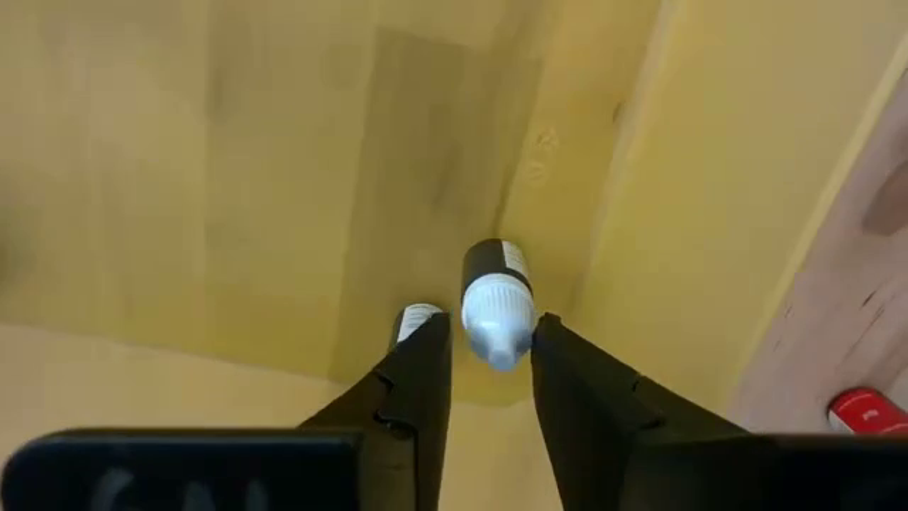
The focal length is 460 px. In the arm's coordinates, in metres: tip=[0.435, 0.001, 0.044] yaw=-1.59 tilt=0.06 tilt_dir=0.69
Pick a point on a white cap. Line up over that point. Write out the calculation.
White cap: at (495, 315)
Where the gripper would land: (500, 340)
Gap right in the image ≈ -0.001 m
Gap up in the image ≈ 0.008 m
Image right, in the arm's axes = (cos(yaw), sin(yaw)) = (cos(-1.59), sin(-1.59)) = (-0.019, -1.000)
Image up, in the arm's axes = (-sin(yaw), cos(yaw)) = (1.000, -0.019)
Move = gap right · image right + gap up · image up = -0.001 · (-0.019, -1.000) + 0.008 · (1.000, -0.019) = (0.008, 0.001) m
Goal = tip + move = (0.435, 0.001) + (0.008, 0.001) = (0.443, 0.002) m
Length of the move = √(0.008² + 0.001²) = 0.008 m
Already lined up (within 0.02 m)? 0.008 < 0.02, so yes
